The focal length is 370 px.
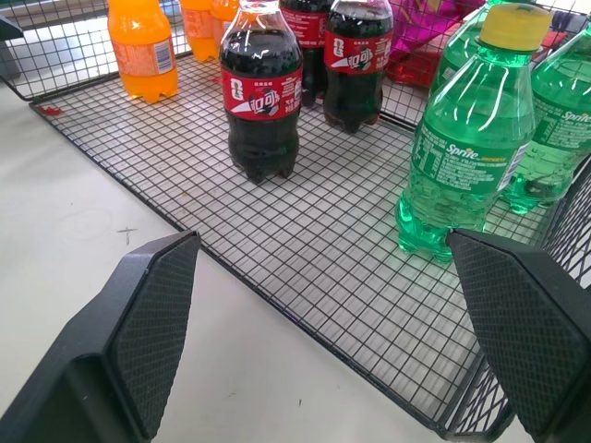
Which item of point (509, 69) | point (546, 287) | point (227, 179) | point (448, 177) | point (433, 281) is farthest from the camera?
point (227, 179)

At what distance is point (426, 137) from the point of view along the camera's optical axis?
21.8 centimetres

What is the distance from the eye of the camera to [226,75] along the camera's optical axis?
26.4 centimetres

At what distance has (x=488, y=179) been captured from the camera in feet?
0.69

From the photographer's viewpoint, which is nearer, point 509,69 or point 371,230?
point 509,69

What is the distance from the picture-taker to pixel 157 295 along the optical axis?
0.240 feet

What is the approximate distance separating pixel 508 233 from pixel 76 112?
1.493ft

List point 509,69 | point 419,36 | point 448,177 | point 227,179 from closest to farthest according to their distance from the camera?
point 509,69
point 448,177
point 227,179
point 419,36

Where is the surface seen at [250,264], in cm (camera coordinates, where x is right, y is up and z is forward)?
(-3.0, -3.2, 26.3)

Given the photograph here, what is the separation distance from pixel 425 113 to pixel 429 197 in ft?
0.17

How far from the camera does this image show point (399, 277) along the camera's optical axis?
0.862 ft

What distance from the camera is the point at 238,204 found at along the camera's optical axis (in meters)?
0.31

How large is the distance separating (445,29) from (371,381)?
428mm

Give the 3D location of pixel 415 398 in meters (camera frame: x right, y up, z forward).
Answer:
(0.070, -0.101, 0.202)

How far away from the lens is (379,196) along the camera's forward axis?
1.072ft

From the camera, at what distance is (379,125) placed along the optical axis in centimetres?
40.8

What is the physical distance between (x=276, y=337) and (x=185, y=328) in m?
0.14

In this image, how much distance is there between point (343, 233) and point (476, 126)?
0.417 feet

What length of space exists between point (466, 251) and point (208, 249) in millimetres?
204

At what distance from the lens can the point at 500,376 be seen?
0.256 feet

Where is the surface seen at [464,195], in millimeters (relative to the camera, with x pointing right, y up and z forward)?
(107, 15, 224)

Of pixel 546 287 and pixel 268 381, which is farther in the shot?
pixel 268 381
